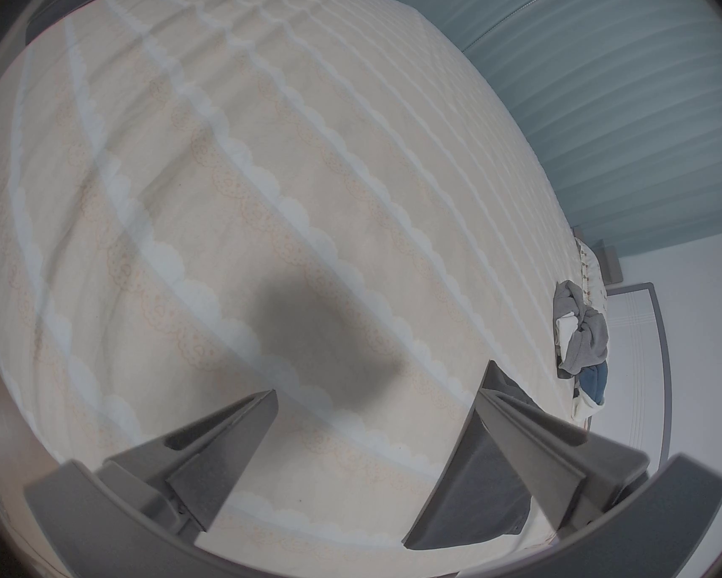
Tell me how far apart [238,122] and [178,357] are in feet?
0.515

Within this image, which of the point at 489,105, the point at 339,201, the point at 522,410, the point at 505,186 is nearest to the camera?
the point at 522,410

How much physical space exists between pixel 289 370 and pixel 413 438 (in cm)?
11.7

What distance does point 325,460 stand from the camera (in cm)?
11.7

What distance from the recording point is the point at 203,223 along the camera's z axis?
0.350 feet

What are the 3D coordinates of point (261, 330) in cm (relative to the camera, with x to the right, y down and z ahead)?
(-5.6, 2.3, 11.6)

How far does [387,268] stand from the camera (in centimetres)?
16.8

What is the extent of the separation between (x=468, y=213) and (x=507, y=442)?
9.96 inches

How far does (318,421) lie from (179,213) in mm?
147

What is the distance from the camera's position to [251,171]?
125mm

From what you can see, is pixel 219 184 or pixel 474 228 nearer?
pixel 219 184

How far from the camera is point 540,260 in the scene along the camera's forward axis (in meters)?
0.390

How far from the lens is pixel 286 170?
0.452 feet

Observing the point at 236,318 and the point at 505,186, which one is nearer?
the point at 236,318

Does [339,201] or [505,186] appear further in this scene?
[505,186]

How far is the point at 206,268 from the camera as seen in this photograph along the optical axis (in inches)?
4.13

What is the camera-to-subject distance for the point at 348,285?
0.488ft

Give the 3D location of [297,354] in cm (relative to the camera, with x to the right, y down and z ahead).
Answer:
(-3.7, 3.8, 12.3)

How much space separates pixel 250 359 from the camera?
0.110 meters

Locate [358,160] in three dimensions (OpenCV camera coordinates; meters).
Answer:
(-0.003, -0.111, 0.172)

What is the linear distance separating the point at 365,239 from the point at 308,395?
11.4 centimetres

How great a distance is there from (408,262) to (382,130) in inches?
5.66

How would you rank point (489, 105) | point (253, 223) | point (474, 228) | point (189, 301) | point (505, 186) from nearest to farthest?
point (189, 301), point (253, 223), point (474, 228), point (505, 186), point (489, 105)
